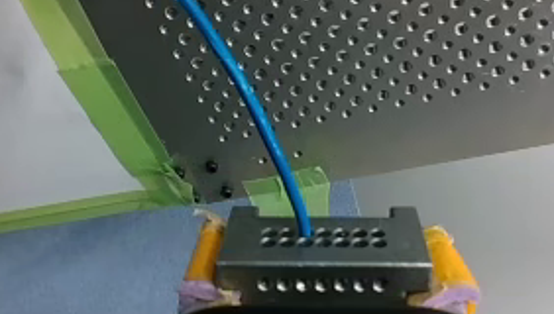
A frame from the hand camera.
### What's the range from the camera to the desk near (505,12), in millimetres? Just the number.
370

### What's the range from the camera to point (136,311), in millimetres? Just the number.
682

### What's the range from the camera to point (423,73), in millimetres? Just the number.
413

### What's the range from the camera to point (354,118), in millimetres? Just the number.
441

